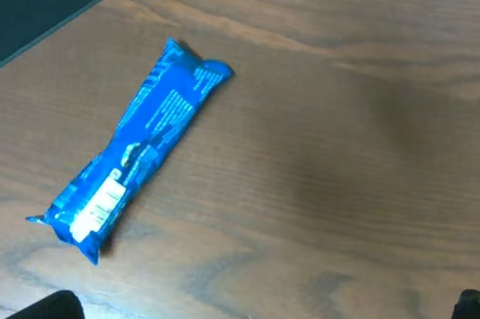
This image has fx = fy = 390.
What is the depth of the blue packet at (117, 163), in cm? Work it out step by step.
Physical size ≈ 16.7 cm
Edge pixels: (62, 240), (195, 56)
Apparent size = sqrt((195 - 62)^2 + (240 - 56)^2) = 227 px
Distance from the camera = focal length * physical size / apparent size = 390 * 16.7 / 227 = 28.7 cm
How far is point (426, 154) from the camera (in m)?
0.340
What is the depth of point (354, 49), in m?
0.357
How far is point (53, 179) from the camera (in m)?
0.305
